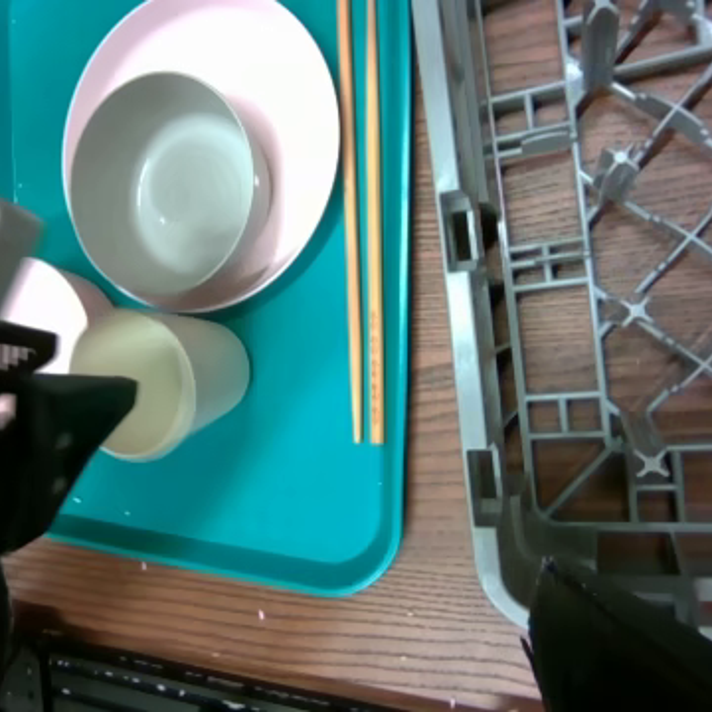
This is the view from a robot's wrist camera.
1. Where does the cup at <175, 353> sit laterally compared with the fingertips?
A) 4.6 cm left B) 4.6 cm right
A
2. If you want to line up with the deeper bowl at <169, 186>, is it a left or a right move?
A) right B) left
B
3. What is the fingertip distance to the teal tray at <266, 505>?
A) 29.9 cm B) 60.2 cm C) 14.8 cm
A
4. Along the viewing direction, how far away is the deeper bowl?
A) 23.2 cm B) 65.8 cm C) 39.1 cm
C
5. How far to go forward till I'm level with the cup at <175, 353>?
A) 43.3 cm B) 21.1 cm C) 182.6 cm D) 88.9 cm
B
